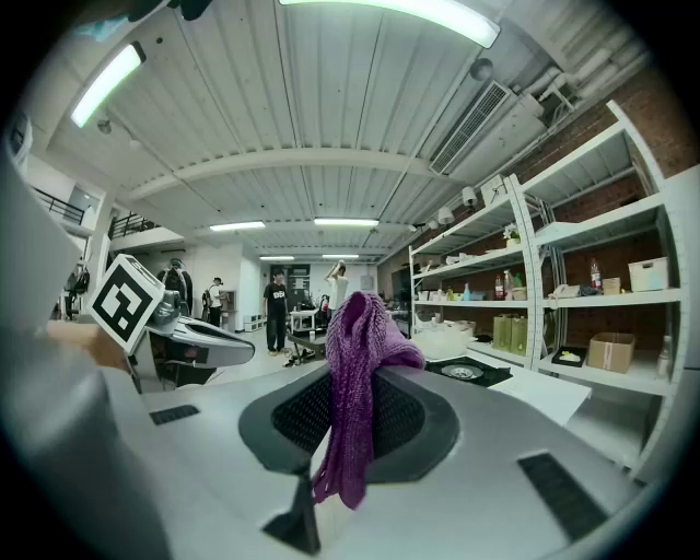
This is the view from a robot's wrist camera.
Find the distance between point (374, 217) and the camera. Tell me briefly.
Depth: 356 cm.
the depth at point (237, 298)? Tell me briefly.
Looks like 436 cm.
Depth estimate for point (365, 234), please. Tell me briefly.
Maybe 459 cm.
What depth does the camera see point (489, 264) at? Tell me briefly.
Looks like 160 cm.
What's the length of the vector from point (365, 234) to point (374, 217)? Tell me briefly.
~105 cm
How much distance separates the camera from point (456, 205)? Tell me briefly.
It's roughly 234 cm from the lens.
